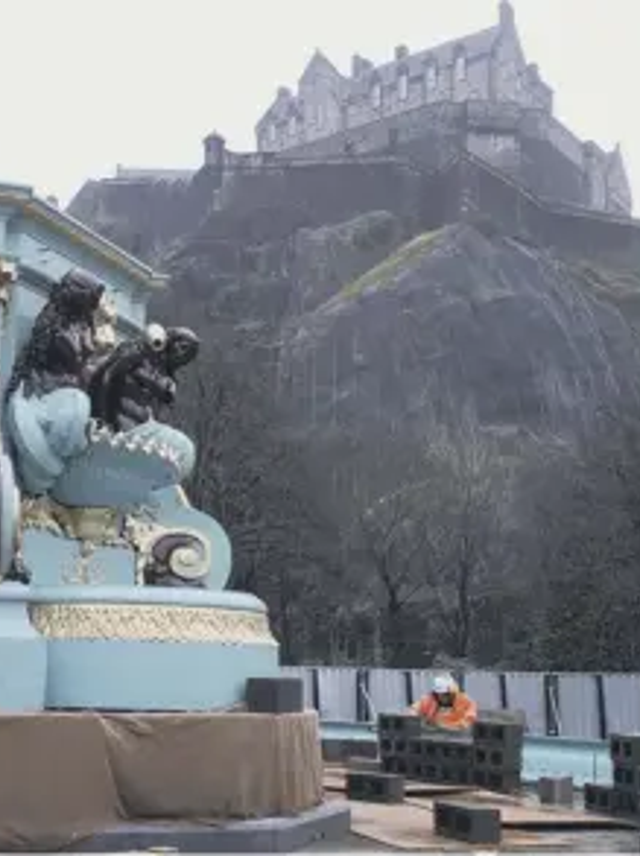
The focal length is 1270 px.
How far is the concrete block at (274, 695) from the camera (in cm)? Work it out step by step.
Opposite edges: (243, 696), (304, 693)
Real size ≈ 41.6 cm
Apparent size = √((304 − 243)² + (696 − 693)²) = 61 px
Depth = focal length × real size ÷ apparent size = 1270 × 41.6 ÷ 61 = 866.1 cm
